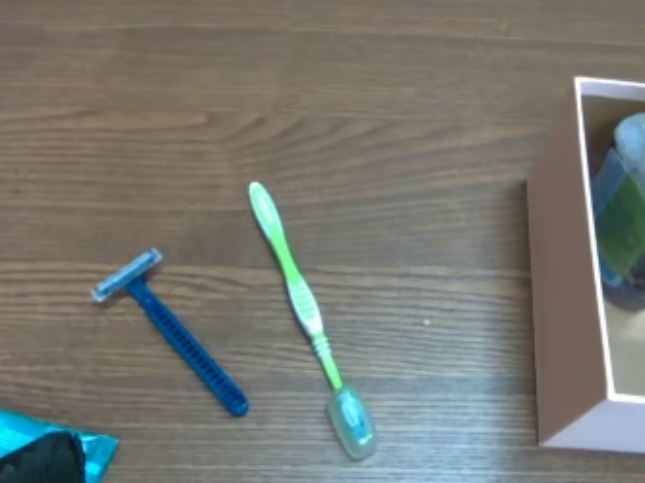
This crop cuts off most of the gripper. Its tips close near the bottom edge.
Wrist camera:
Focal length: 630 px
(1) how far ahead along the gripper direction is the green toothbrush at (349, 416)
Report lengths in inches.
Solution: 7.4
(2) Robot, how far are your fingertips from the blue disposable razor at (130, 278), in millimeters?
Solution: 312
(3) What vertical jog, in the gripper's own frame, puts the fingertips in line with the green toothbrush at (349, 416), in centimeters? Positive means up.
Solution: -15.7
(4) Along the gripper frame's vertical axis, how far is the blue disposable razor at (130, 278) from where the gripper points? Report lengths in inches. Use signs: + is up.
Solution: -4.2
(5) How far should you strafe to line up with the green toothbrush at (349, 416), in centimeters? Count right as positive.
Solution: -2.5
